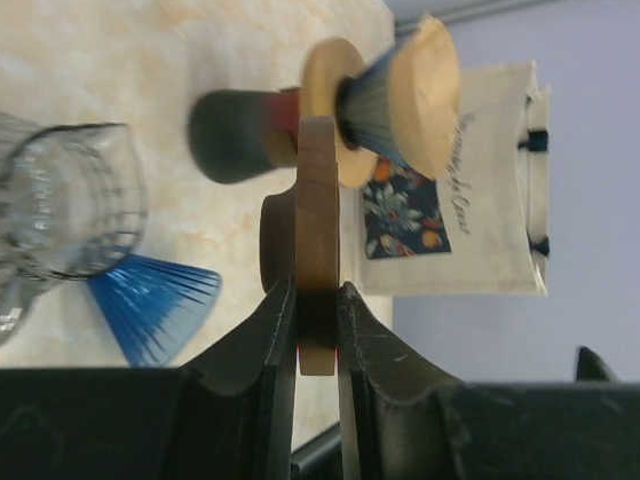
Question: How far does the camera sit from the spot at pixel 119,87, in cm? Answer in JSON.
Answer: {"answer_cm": 34.1}

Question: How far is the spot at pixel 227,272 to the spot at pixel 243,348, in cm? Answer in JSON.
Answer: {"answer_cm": 36.9}

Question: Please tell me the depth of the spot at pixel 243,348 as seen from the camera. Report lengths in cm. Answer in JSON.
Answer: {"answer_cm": 8.8}

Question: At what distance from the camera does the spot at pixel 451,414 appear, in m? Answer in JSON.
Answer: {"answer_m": 0.032}

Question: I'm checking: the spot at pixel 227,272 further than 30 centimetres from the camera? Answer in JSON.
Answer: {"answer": true}

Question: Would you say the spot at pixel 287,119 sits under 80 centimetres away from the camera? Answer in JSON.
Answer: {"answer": true}

